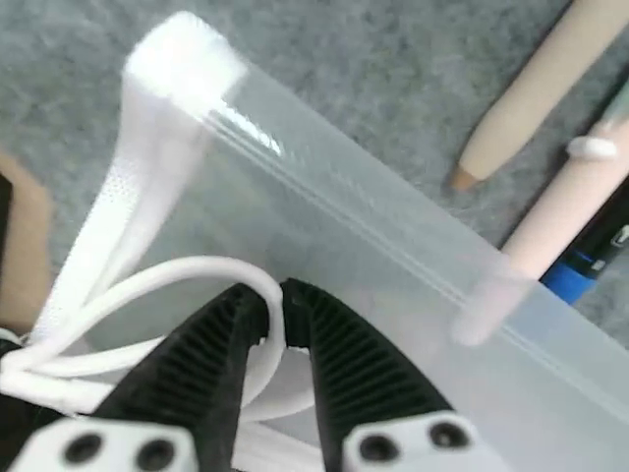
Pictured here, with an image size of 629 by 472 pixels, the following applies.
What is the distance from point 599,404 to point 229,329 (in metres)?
0.130

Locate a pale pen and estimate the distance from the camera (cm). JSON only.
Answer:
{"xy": [550, 221], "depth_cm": 10.9}

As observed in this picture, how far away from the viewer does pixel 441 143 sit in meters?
0.106

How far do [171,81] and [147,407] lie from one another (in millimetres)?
69

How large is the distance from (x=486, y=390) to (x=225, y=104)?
0.124m

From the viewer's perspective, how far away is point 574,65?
0.091 meters

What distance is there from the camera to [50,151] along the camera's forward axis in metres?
0.113

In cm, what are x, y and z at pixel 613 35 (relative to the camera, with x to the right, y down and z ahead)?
(6.2, -4.0, 9.0)

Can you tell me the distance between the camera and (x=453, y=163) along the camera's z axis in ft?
0.356

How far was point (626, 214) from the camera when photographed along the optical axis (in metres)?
0.106

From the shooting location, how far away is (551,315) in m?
0.132

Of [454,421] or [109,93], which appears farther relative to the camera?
[109,93]

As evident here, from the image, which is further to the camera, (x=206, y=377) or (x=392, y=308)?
(x=392, y=308)

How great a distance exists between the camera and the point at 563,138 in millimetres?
104

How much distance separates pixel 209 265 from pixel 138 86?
0.160 ft

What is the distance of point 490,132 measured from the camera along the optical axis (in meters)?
0.099

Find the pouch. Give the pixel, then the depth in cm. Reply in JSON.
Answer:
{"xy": [383, 275], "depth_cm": 12.8}

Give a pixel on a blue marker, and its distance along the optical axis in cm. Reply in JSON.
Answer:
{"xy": [590, 261], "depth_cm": 11.4}

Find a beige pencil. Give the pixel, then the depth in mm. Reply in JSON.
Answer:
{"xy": [536, 84], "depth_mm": 93}

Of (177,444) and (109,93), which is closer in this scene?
(177,444)

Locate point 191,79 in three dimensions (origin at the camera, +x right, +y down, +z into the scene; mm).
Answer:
(-27, -34, 101)
